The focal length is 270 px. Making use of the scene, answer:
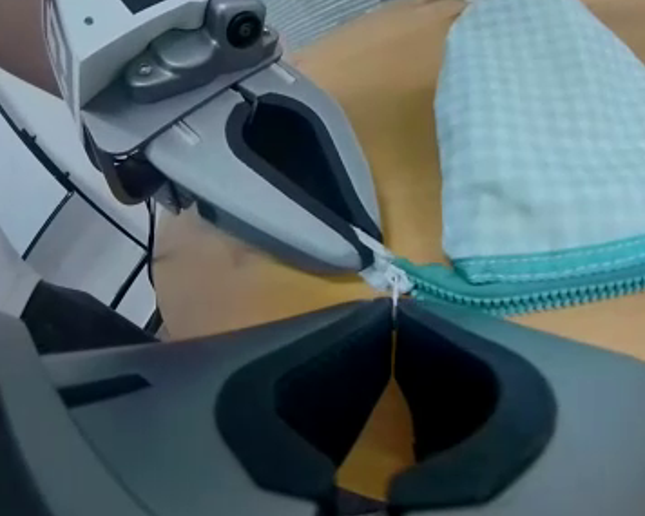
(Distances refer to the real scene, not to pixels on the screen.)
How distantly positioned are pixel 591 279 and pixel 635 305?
0.069 feet

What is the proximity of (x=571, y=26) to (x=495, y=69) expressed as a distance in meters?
0.055

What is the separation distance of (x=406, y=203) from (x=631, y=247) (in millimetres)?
112

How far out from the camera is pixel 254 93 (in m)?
0.116

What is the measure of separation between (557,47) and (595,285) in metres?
0.121

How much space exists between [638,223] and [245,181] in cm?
14.9

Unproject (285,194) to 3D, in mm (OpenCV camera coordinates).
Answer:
(-16, -25, 112)

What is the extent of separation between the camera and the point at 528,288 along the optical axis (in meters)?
0.086

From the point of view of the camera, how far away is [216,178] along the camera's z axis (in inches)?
4.06

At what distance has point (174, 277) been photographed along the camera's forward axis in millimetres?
260

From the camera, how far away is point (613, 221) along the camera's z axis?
0.204 ft

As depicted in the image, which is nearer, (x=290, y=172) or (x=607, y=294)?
(x=607, y=294)

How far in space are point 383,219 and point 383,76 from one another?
217 millimetres

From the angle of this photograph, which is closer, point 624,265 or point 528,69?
point 624,265

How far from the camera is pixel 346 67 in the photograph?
1.128ft

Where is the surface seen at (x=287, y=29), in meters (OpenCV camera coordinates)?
(-0.229, -1.009, 1.000)

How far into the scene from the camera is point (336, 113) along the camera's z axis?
0.440ft

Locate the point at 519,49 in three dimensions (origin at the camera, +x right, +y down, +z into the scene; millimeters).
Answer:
(100, -106, 90)

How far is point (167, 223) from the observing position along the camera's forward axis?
0.346 metres

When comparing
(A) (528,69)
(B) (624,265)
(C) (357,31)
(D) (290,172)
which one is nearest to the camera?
(B) (624,265)

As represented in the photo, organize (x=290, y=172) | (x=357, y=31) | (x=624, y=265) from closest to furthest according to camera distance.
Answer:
1. (x=624, y=265)
2. (x=290, y=172)
3. (x=357, y=31)

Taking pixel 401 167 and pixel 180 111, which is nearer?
pixel 180 111

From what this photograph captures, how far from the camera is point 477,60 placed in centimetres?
10.4
